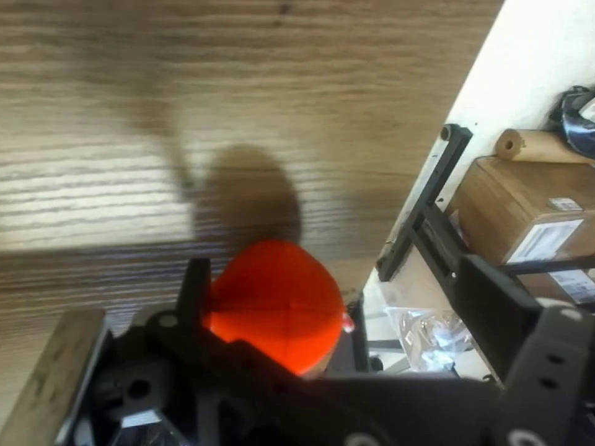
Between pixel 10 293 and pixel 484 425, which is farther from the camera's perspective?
pixel 10 293

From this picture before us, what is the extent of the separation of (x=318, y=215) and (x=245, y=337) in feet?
0.19

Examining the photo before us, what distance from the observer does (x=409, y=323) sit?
118.1 centimetres

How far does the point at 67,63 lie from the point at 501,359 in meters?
0.15

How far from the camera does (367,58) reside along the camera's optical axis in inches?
5.47

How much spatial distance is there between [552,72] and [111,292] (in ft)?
3.62

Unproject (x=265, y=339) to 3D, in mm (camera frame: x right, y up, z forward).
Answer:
(-11, -39, 152)

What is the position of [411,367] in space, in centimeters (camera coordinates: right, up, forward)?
(29.4, -37.6, 121.5)

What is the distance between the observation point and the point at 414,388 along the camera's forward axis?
0.09 metres

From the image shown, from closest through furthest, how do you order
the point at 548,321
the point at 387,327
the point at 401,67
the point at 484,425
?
the point at 484,425
the point at 548,321
the point at 401,67
the point at 387,327

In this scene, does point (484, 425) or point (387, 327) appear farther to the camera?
point (387, 327)

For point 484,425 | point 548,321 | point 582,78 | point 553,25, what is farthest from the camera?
point 582,78

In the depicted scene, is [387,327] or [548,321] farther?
[387,327]

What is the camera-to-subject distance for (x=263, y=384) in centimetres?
8.4

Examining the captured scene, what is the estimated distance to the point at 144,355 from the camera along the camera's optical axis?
4.22 inches

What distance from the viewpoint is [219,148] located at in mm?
147

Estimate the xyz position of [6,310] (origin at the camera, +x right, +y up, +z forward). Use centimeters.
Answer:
(-11.7, -3.5, 17.3)

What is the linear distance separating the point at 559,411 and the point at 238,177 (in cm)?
11.2

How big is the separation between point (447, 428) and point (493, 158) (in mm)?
1142

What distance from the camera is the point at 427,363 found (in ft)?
3.80

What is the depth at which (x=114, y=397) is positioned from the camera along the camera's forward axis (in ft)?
0.35

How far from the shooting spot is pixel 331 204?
0.595ft

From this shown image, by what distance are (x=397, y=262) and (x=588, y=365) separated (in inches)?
43.68
